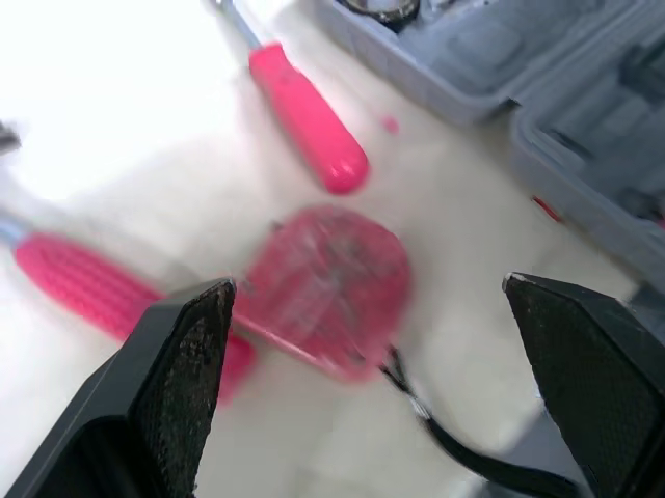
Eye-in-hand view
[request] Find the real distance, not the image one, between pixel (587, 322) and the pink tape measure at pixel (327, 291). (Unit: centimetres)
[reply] 8.1 centimetres
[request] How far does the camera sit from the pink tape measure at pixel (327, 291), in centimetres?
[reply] 13.8 centimetres
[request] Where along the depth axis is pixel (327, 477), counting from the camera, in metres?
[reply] 0.126 metres
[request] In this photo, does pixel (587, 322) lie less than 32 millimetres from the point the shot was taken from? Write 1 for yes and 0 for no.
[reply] 0
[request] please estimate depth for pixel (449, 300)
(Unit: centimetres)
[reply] 14.8 centimetres
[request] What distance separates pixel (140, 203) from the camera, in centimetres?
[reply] 15.8 centimetres
